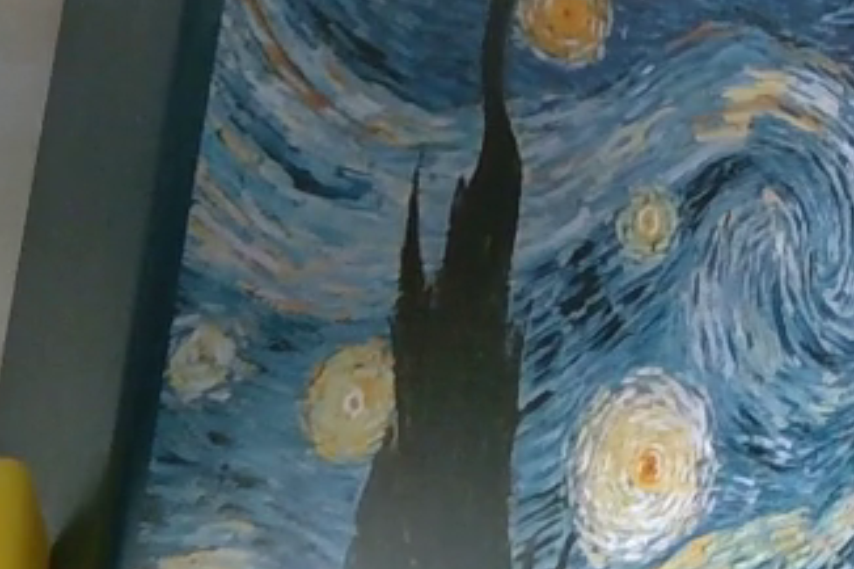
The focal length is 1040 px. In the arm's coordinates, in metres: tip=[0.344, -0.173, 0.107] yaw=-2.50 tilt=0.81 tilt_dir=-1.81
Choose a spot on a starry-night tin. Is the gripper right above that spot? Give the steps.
Starry-night tin: at (556, 305)
Going straight down, the gripper lands at: (447, 474)
Gap right in the image ≈ 0.013 m
Gap up in the image ≈ 0.016 m
Image right, in the arm's axes = (cos(yaw), sin(yaw)) = (cos(-2.50), sin(-2.50)) = (-0.801, -0.598)
Image up, in the arm's axes = (-sin(yaw), cos(yaw)) = (0.598, -0.801)
Move = gap right × image right + gap up × image up = 0.013 × (-0.801, -0.598) + 0.016 × (0.598, -0.801) = (-0.001, -0.021) m
Target = tip + move = (0.344, -0.173) + (-0.001, -0.021) = (0.343, -0.194) m
Length of the move = √((-0.001)² + (-0.021)²) = 0.021 m
Lined up (within 0.02 m)? 0.021 ≥ 0.02, so no
